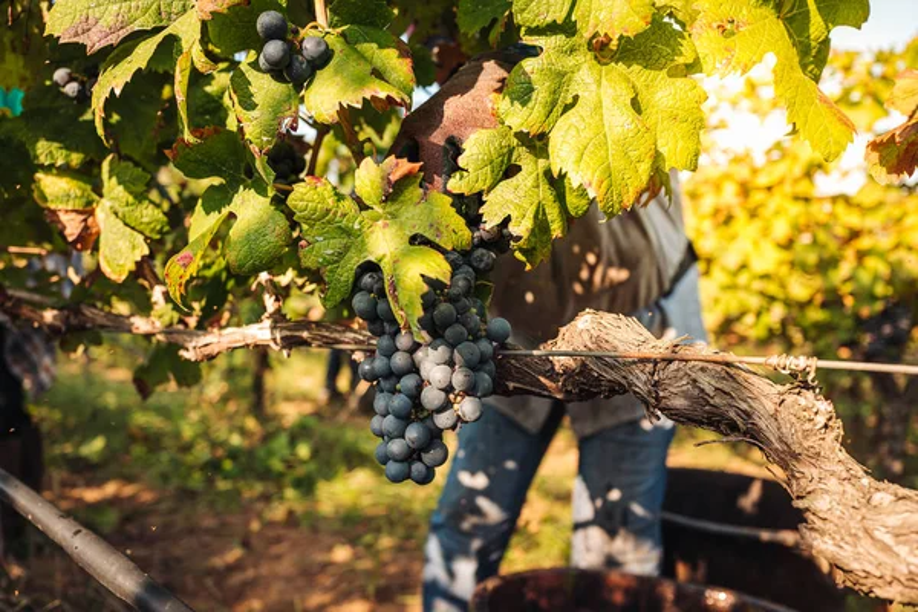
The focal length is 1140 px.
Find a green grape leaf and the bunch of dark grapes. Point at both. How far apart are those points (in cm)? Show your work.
Green grape leaf: at (378, 236), depth ≈ 68.0 cm
Bunch of dark grapes: at (427, 367), depth ≈ 67.6 cm
Difference in the image plane ≈ 8.3 cm
Depth difference = 68.0 - 67.6 = 0.4 cm
Distance = √(difference in the image plane² + depth difference²) = √(8.3² + 0.4²) = 8.3 cm
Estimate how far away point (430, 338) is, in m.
0.68
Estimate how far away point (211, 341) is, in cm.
87.6
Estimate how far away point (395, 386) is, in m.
0.70
